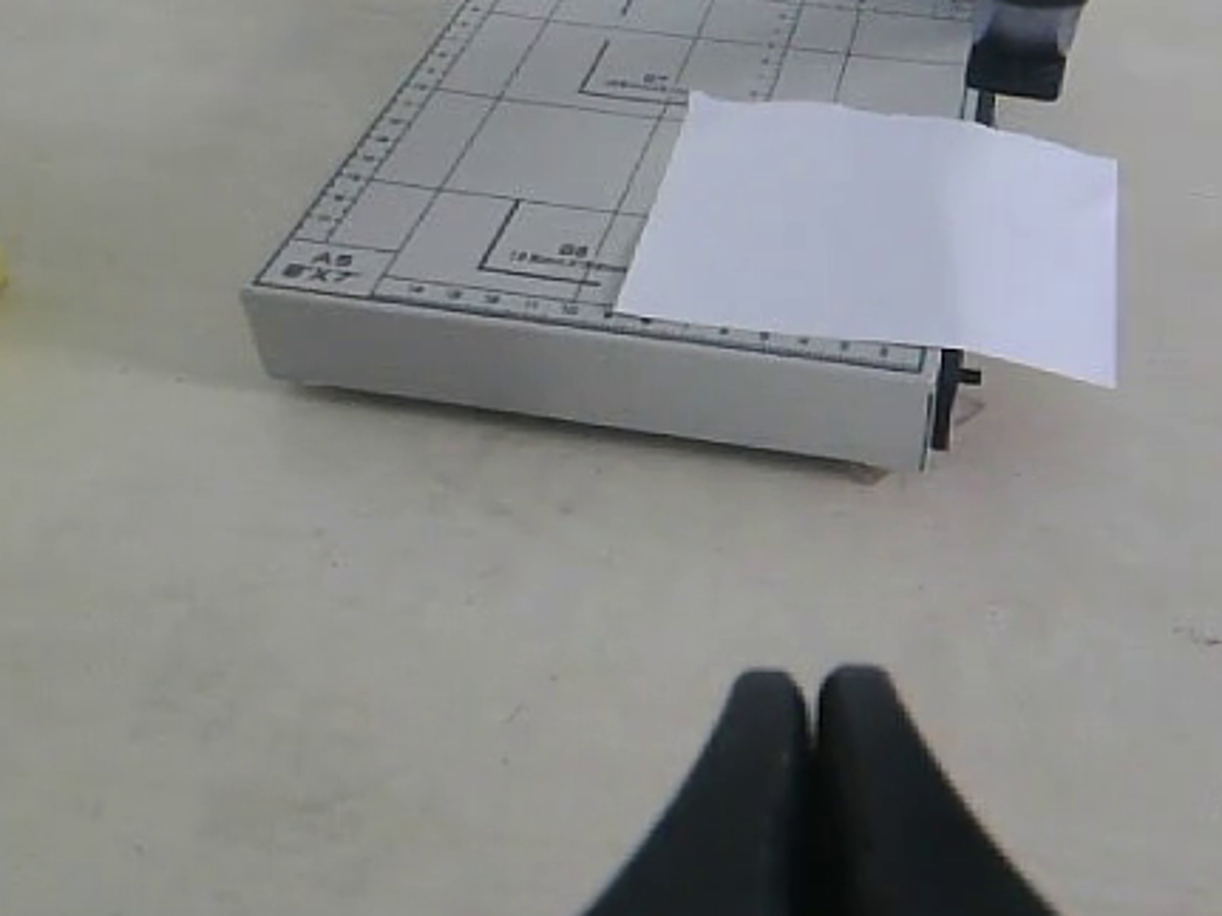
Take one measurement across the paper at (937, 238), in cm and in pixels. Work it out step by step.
Actual size ≈ 12.9 cm
Edge pixels: (658, 197), (1115, 265)
Size in the image = √((1115 - 658)² + (265 - 197)²) = 462 px
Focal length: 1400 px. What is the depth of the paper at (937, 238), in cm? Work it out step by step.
Depth = focal length × actual size / size in the image = 1400 × 12.9 / 462 = 39.1 cm
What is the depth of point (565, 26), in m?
0.463
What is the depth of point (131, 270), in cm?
42.1
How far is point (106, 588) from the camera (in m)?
0.334
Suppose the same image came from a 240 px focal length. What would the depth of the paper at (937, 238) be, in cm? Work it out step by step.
Depth = focal length × actual size / size in the image = 240 × 12.9 / 462 = 6.7 cm
